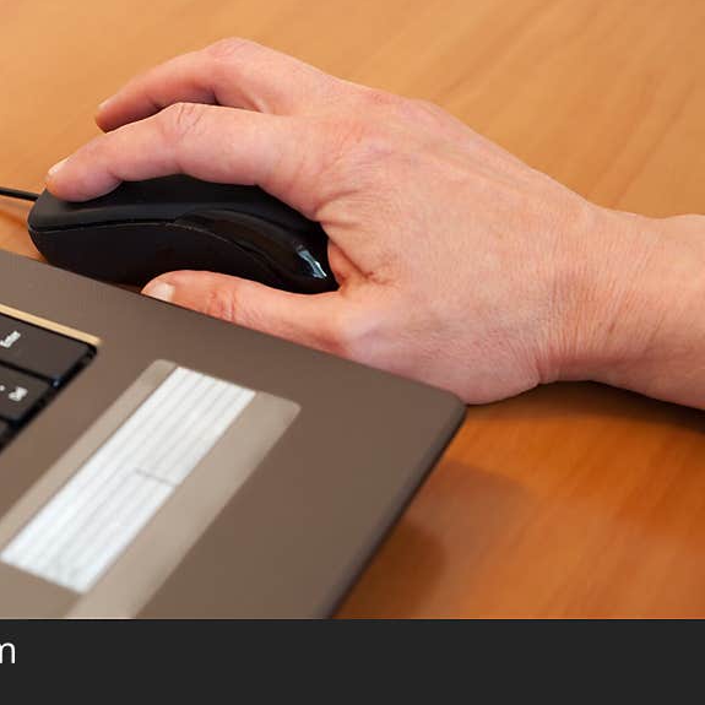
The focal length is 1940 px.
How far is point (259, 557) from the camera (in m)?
0.433
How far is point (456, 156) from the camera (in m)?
0.547
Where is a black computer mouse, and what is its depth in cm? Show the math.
Location: (182, 234)
Endpoints: (27, 222), (324, 244)
Span in the image = sqrt((324 - 27)**2 + (244 - 222)**2) = 298 px
True span ~ 8.3 cm
Depth = focal length * true span / span in the image = 1940 * 8.3 / 298 = 54.0 cm
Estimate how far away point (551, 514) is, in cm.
48.3
